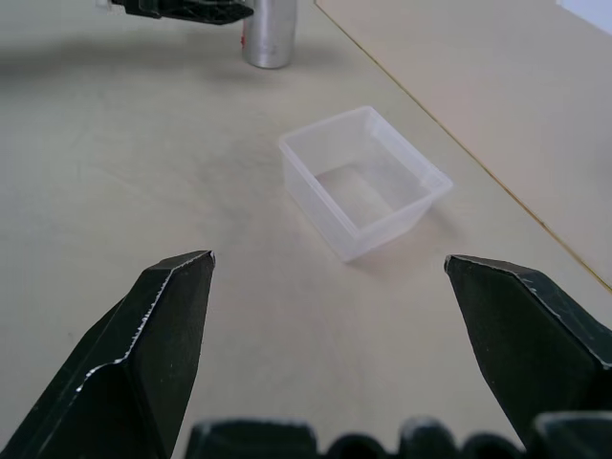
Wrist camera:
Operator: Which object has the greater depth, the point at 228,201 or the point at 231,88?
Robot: point at 231,88
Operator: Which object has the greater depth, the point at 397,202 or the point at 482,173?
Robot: point at 482,173
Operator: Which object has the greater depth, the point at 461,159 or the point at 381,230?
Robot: point at 461,159
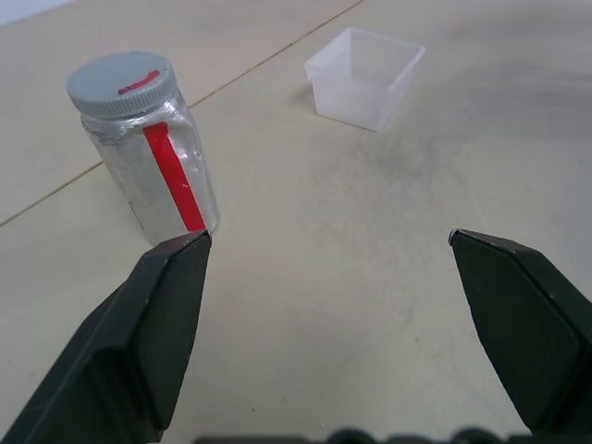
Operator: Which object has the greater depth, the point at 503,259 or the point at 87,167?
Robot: point at 87,167
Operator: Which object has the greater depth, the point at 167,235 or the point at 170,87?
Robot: point at 167,235
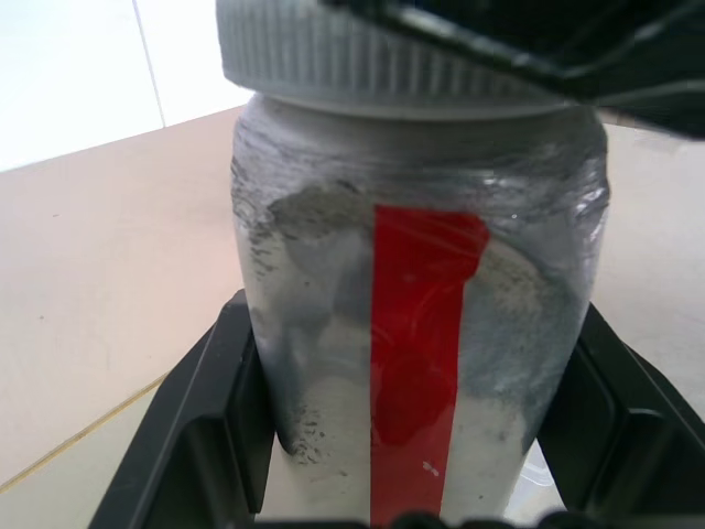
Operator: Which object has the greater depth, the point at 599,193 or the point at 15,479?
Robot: point at 15,479
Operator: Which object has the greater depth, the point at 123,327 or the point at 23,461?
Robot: point at 123,327
